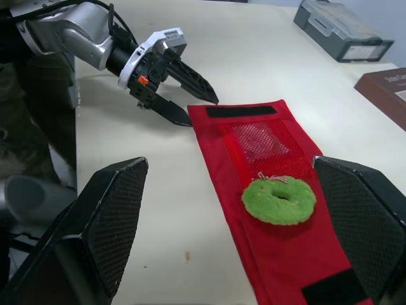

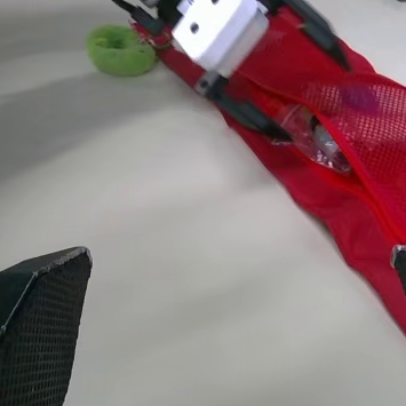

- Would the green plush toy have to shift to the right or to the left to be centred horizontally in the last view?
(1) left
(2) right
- (2)
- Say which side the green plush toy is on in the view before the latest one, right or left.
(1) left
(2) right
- (2)
